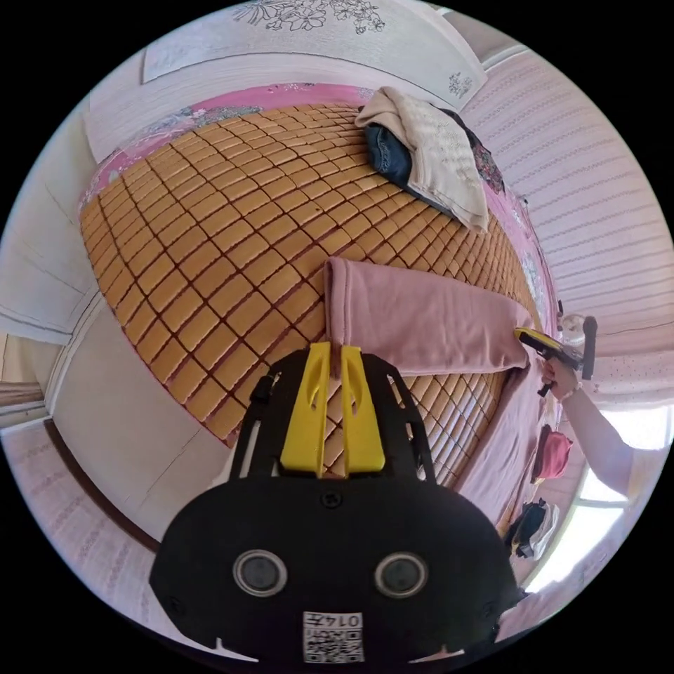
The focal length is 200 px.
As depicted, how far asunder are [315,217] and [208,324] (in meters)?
0.18

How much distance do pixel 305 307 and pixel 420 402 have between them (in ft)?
0.63

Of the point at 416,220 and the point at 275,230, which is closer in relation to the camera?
the point at 275,230

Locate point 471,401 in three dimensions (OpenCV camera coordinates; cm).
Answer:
(24.0, 10.5, 30.1)

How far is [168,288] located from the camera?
0.15 meters

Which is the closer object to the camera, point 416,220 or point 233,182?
point 233,182

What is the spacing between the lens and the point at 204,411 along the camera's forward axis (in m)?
0.15

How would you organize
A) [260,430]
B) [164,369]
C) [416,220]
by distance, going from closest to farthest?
[260,430]
[164,369]
[416,220]

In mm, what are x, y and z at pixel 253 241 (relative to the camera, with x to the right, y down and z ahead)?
(-91, -110, 185)

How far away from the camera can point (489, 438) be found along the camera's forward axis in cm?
31.0

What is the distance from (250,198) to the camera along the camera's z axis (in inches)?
7.31

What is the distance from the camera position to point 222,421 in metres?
0.16

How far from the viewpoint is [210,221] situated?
16.6 centimetres

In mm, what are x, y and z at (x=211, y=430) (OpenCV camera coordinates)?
(-120, 81, 154)

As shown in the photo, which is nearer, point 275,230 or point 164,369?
point 164,369

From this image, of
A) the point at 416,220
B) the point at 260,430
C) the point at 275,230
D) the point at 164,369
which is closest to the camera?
the point at 260,430

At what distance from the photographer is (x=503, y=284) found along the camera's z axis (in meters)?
0.41

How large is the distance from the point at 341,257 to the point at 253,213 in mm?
118

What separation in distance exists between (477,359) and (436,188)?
1.024 ft

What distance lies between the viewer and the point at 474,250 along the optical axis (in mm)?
367

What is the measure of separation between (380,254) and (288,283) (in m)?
0.13

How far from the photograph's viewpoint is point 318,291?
209 millimetres
